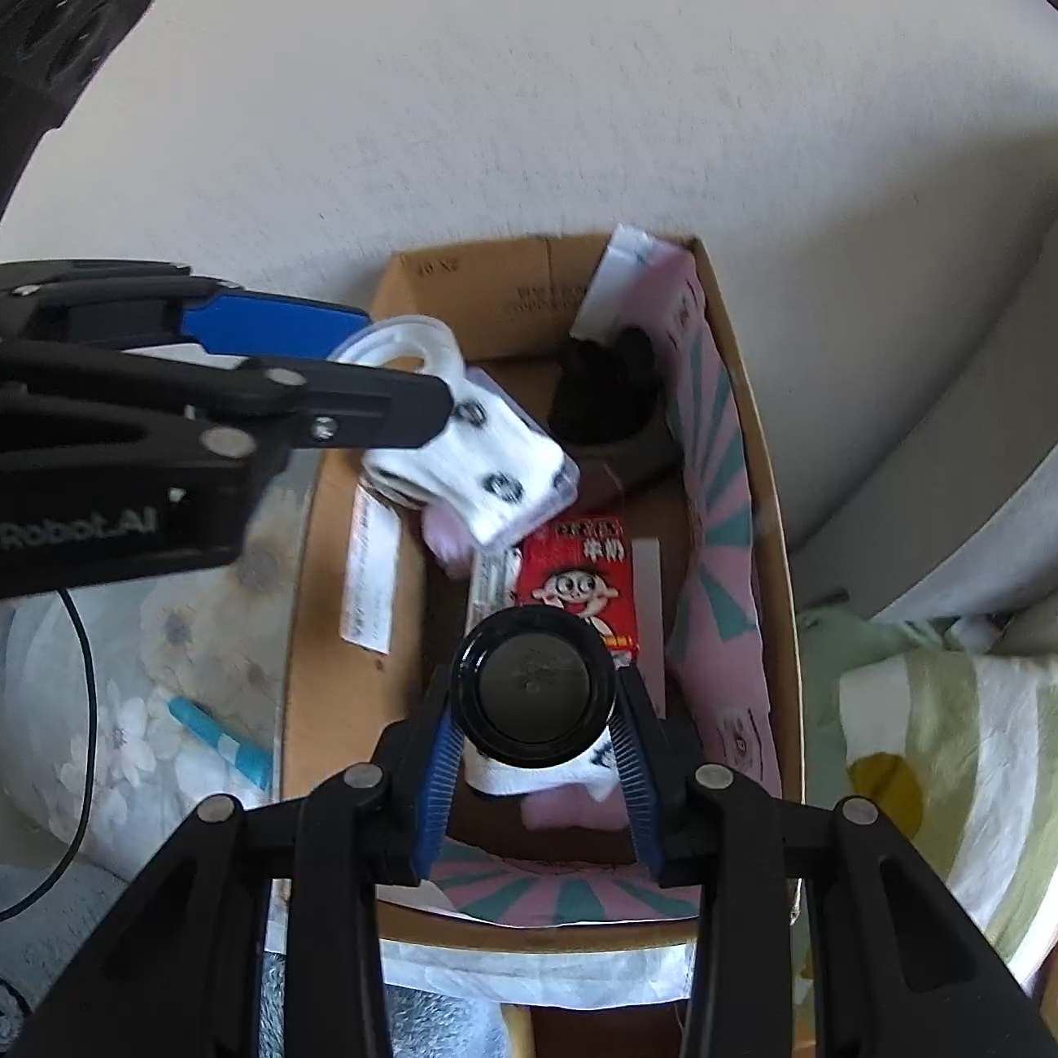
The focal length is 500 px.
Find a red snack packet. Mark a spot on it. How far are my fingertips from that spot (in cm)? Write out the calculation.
Where the fingertips would meet: pixel (540, 682), depth ≈ 12.9 cm
Red snack packet: pixel (555, 556), depth ≈ 22.3 cm
Forward = object depth - fingertip depth = 22.3 - 12.9 = 9.4 cm
Right of the fingertips ≈ 0.7 cm
Down from the fingertips ≈ -3.1 cm
Distance = √(forward² + right² + down²) = √(9.4² + 0.7² + (-3.1)²) = 9.9 cm
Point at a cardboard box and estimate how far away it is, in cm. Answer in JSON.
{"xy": [509, 299], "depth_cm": 26.5}
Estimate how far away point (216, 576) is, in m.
0.288
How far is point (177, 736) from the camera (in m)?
0.240
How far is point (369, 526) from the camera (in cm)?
19.7
